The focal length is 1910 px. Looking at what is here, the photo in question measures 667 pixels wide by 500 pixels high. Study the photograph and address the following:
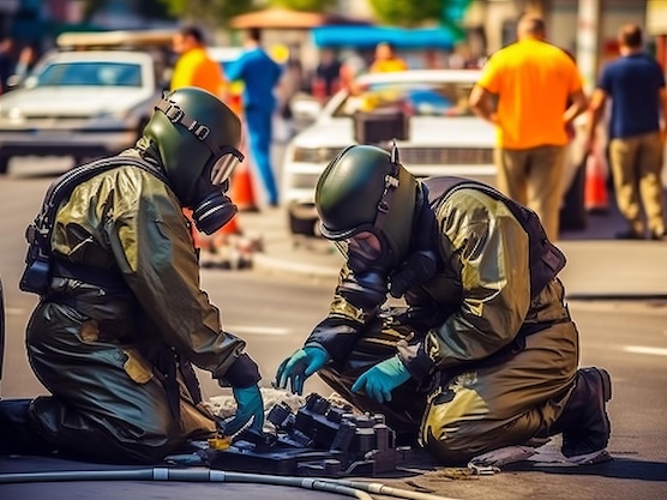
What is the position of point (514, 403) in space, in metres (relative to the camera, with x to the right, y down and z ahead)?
(0.71, 0.60, 7.49)

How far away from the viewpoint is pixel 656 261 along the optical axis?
1571 centimetres

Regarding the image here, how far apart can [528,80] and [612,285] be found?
1.78m

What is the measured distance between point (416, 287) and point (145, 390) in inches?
45.0

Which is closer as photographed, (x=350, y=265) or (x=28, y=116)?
(x=350, y=265)

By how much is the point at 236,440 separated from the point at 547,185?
7972 mm

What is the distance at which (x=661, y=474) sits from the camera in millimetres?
7553

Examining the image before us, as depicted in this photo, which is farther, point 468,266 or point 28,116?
point 28,116

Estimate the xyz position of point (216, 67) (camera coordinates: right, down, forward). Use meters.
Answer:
(-1.23, -1.92, 20.07)

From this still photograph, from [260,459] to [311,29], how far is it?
5484 cm

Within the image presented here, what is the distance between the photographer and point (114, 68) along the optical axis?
26.7 meters

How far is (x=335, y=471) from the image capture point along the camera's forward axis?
287 inches

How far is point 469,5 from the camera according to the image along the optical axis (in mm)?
70227

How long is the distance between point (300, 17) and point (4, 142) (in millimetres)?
37072

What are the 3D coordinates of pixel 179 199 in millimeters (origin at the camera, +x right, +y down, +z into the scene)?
(-611, -200, 7570)

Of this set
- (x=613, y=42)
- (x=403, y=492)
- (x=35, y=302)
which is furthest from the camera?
(x=613, y=42)

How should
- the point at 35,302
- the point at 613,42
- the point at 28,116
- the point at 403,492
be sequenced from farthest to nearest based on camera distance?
the point at 613,42 → the point at 28,116 → the point at 35,302 → the point at 403,492

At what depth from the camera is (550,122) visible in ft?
49.5

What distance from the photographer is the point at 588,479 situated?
741 centimetres

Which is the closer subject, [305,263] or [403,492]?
[403,492]

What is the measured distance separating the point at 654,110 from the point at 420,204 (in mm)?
10174

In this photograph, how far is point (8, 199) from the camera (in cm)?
2247

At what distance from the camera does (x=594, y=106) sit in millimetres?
17174
